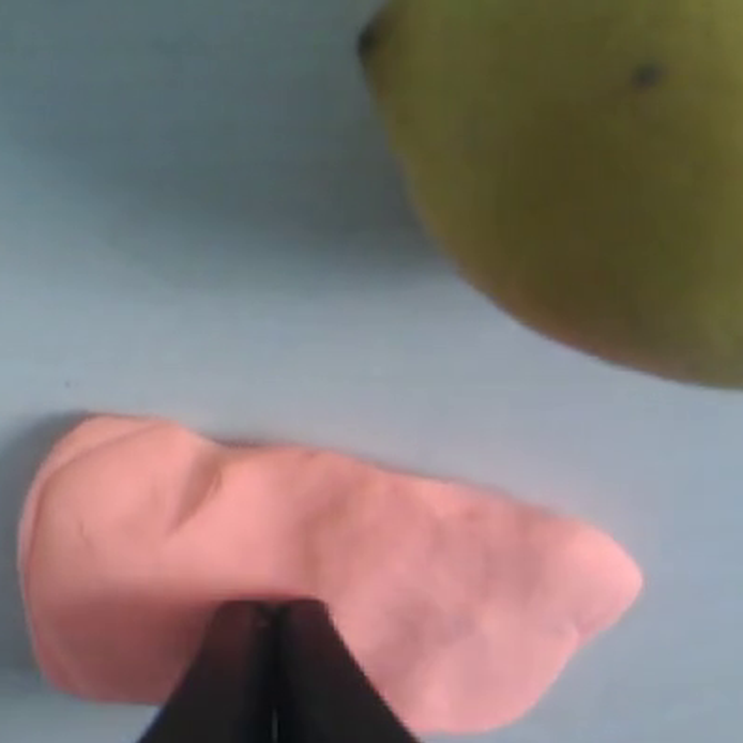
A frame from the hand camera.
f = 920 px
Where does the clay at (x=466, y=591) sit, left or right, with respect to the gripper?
right
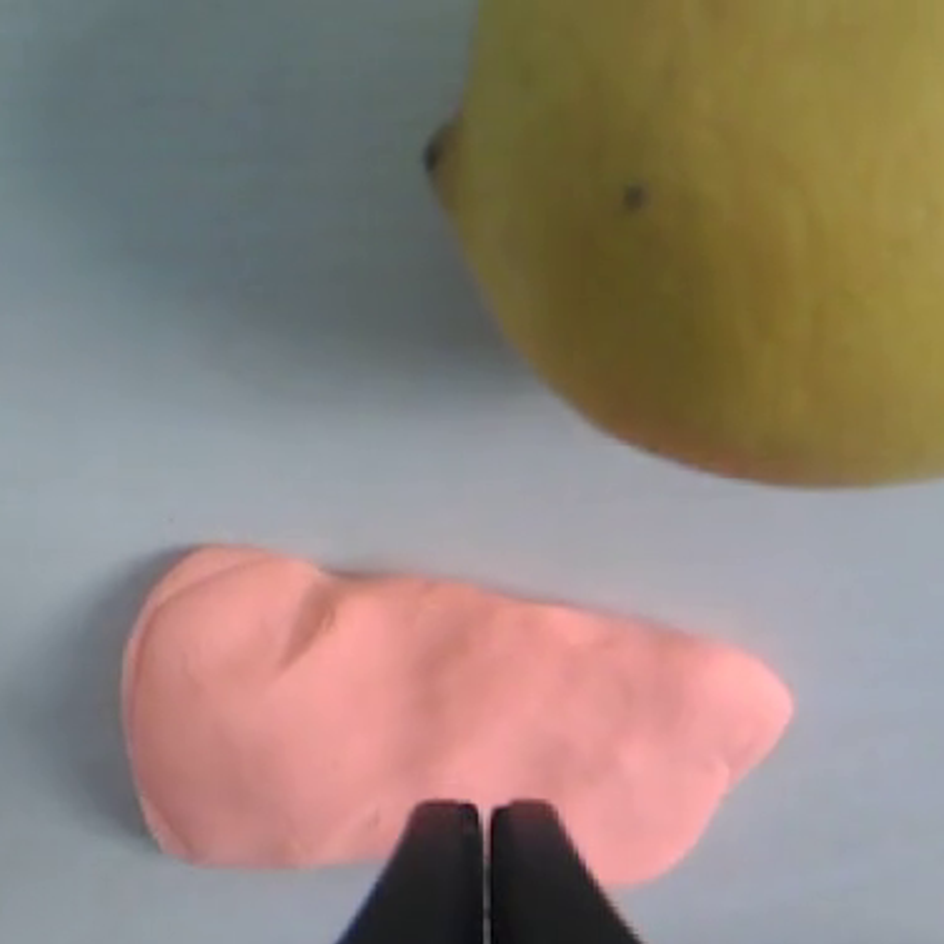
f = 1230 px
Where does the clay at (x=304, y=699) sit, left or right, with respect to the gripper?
left
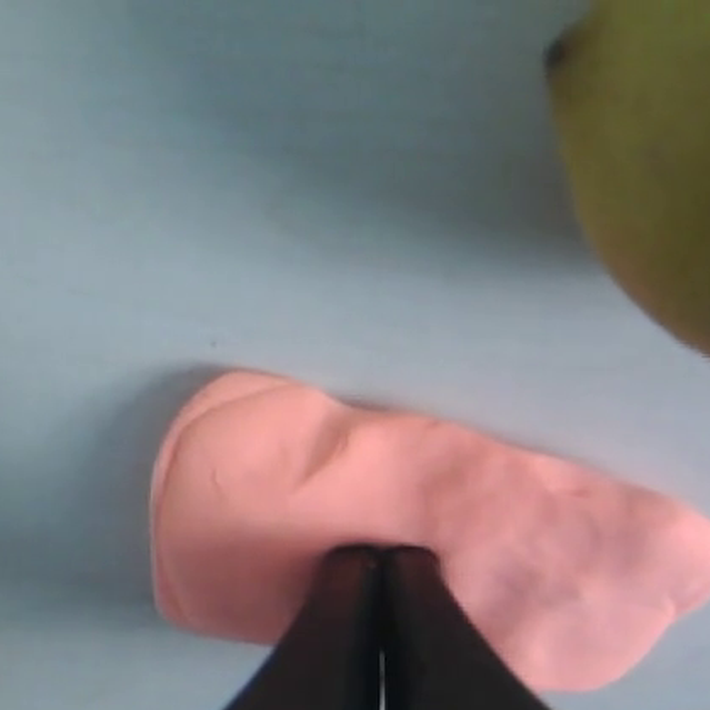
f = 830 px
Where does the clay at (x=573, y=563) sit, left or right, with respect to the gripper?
right
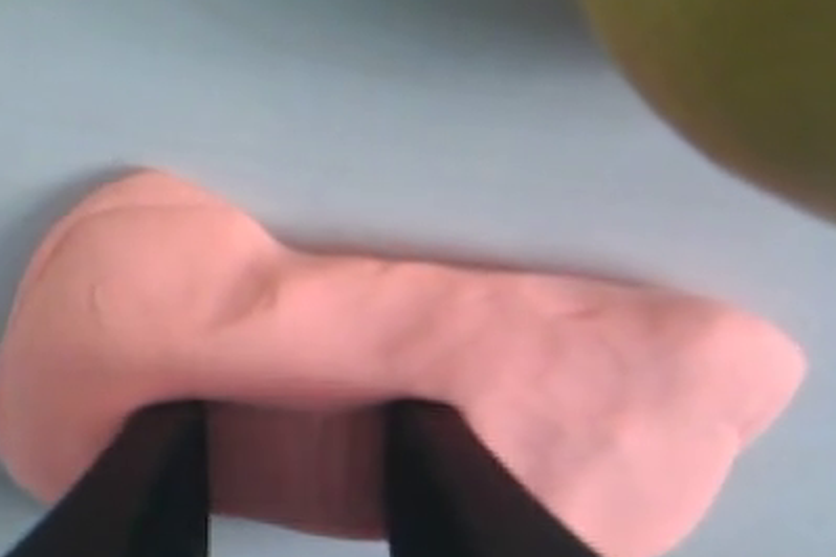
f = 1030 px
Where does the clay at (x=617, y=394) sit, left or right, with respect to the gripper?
right
